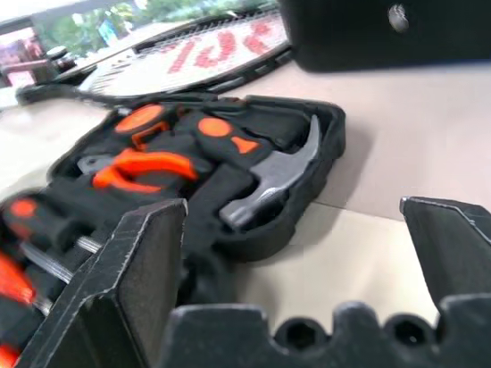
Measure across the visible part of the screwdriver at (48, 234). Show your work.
Actual size ≈ 2.3 cm
Opposite edges: (42, 246), (59, 215)
Size in pixels = √((59 − 42)² + (246 − 215)²) = 35 px
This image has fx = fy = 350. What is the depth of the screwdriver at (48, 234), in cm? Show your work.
Distance = focal length × actual size / size in pixels = 350 × 2.3 / 35 = 23.0 cm
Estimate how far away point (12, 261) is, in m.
0.230
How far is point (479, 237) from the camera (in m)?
0.069
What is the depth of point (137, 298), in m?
0.066
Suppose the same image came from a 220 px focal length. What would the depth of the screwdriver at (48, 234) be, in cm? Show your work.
Distance = focal length × actual size / size in pixels = 220 × 2.3 / 35 = 14.5 cm
